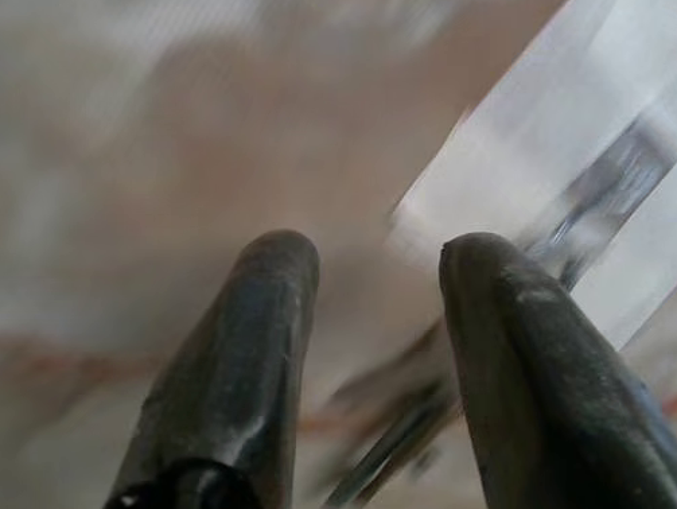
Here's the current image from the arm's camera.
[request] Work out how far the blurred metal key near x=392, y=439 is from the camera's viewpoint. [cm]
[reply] 15.3 cm from the camera.
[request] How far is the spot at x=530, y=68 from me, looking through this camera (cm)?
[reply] Looks like 12.4 cm.
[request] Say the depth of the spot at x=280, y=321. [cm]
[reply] Somewhere near 6.8 cm.
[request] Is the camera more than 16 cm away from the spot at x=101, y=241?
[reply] no
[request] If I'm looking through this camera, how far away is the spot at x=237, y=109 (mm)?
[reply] Close to 108 mm.
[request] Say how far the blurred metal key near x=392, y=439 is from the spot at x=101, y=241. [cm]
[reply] ~9.4 cm
